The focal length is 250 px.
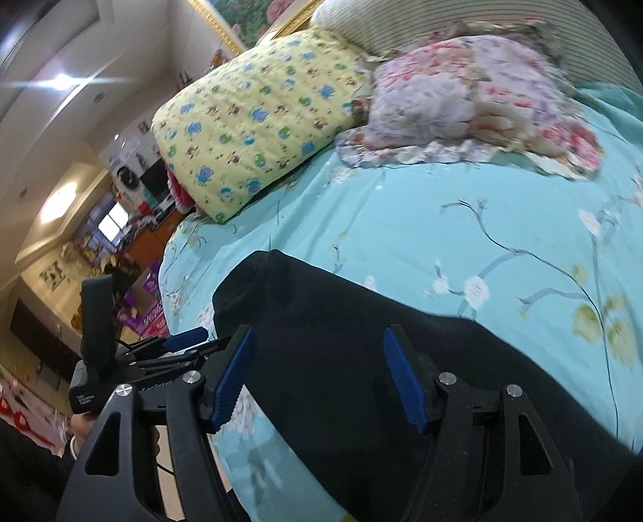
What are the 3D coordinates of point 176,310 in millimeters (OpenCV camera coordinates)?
(-282, 89, 421)

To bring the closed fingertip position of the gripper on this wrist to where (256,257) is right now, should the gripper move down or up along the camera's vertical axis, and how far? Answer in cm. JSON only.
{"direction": "up", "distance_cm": 4.7}

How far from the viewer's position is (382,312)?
206mm

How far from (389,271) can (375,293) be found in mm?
44

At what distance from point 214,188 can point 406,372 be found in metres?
0.46

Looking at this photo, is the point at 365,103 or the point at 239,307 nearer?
the point at 239,307

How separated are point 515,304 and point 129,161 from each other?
117.65 inches

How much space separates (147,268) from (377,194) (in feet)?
8.03

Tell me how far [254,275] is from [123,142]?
9.236ft

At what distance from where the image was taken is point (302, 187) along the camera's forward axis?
464 mm

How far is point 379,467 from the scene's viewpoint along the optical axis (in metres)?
0.13

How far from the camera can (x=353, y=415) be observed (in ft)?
0.53

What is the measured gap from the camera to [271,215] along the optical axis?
1.511ft

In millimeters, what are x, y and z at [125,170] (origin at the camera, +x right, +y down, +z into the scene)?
(-2051, -1006, 1856)

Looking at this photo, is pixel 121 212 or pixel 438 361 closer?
pixel 438 361

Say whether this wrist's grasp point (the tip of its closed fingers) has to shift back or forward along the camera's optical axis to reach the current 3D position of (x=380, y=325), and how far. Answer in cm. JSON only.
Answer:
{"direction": "forward", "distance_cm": 7.1}

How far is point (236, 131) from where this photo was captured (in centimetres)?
42.8

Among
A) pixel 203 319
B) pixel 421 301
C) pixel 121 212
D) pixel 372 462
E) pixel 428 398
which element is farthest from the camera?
pixel 121 212

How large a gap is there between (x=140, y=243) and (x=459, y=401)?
2.60 m

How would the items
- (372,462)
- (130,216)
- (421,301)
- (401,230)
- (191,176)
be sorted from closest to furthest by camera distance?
(372,462)
(421,301)
(401,230)
(191,176)
(130,216)

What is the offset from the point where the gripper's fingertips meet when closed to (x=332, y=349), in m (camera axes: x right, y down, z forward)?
(0.010, 0.037, 0.082)

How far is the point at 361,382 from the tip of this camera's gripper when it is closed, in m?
0.08

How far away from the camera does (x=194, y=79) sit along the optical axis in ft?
5.22

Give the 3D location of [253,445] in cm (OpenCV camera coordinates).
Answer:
(-6.3, 17.1, 18.4)

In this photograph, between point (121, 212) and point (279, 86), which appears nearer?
point (279, 86)

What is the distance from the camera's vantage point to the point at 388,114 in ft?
1.20

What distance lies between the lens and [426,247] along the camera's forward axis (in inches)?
9.52
